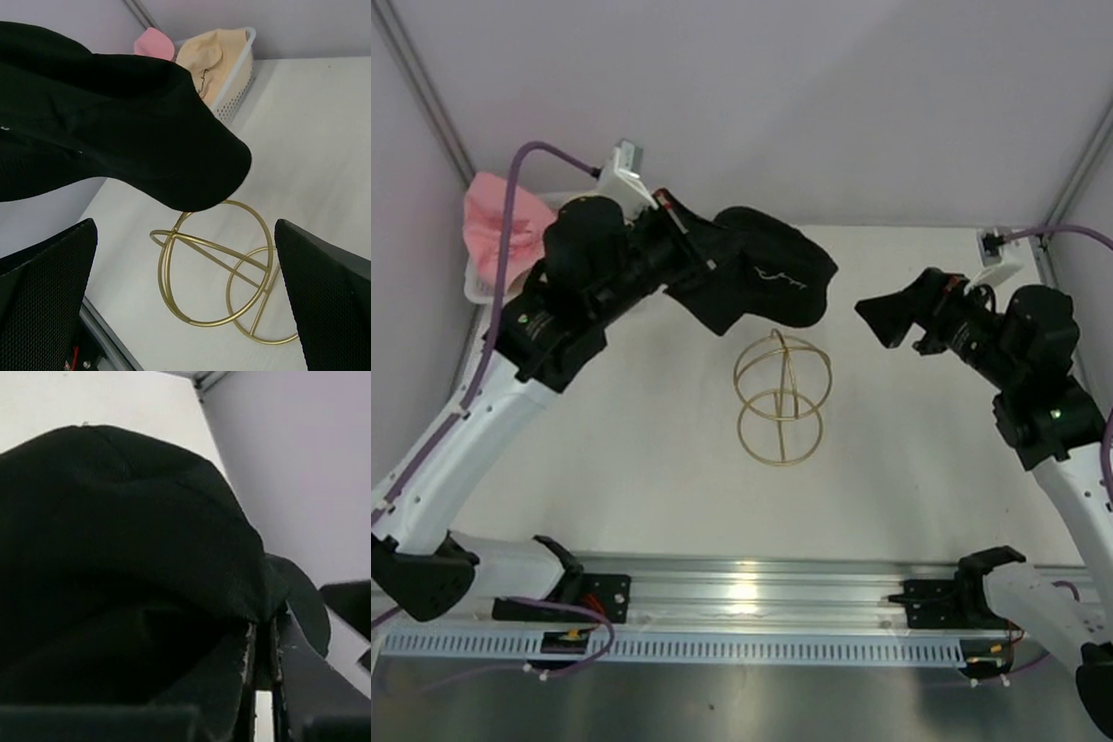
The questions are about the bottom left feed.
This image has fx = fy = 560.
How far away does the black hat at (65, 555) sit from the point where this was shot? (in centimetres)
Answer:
13.8 centimetres.
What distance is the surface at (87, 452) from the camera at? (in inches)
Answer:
It's about 6.1 inches away.
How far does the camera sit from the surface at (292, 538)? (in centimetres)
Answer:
Somewhere near 94.5 centimetres.
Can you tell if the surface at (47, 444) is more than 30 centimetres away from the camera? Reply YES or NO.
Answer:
NO.
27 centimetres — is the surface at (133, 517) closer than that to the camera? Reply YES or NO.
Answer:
YES.
